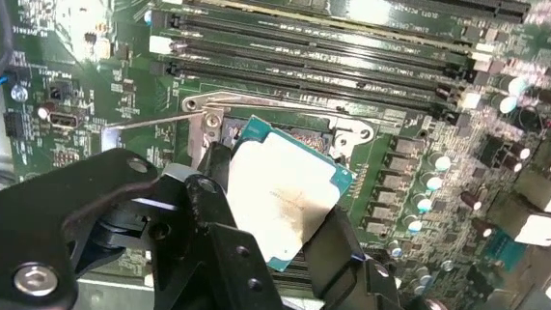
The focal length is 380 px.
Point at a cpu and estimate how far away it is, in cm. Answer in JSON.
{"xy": [284, 201], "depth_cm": 14.4}
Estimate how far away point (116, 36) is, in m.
0.183
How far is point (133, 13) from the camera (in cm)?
17.8
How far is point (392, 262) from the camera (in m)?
0.238
